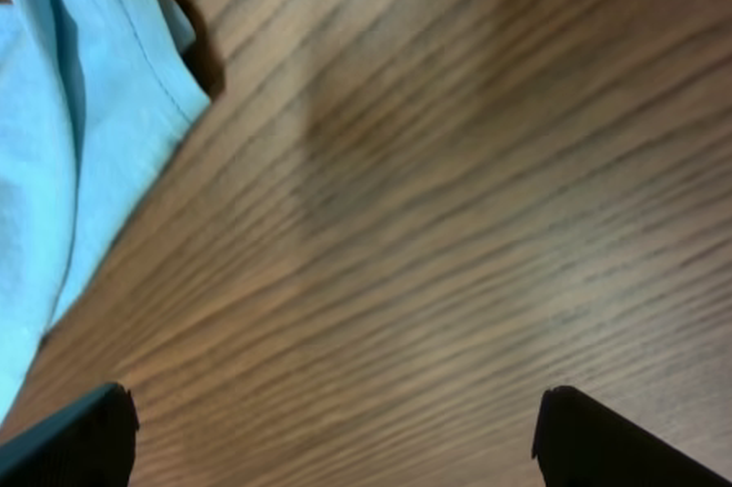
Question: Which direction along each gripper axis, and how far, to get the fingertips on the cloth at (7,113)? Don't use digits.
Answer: eleven centimetres to the left, three centimetres up, ten centimetres forward

